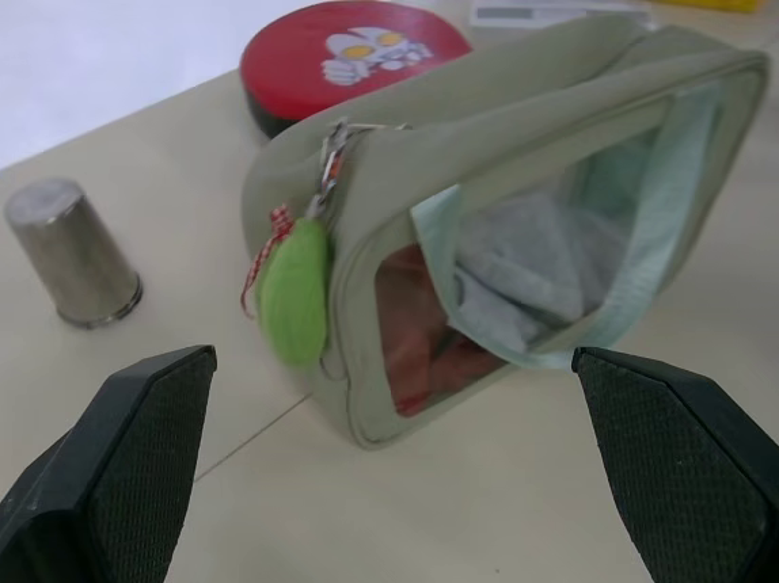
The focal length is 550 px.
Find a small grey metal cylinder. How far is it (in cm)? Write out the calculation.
Location: (73, 252)
Edge pixels: (35, 182), (113, 321)
Apparent span = √((113 - 35)² + (321 - 182)²) = 159 px
Actual span ≈ 10.2 cm
Depth = focal length × actual span / apparent span = 550 × 10.2 / 159 = 35.3 cm
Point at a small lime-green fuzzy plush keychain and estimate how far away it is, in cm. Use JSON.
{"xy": [295, 288], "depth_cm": 19.5}
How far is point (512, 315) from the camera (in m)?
0.300
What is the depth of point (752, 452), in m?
0.064
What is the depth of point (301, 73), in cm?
44.6
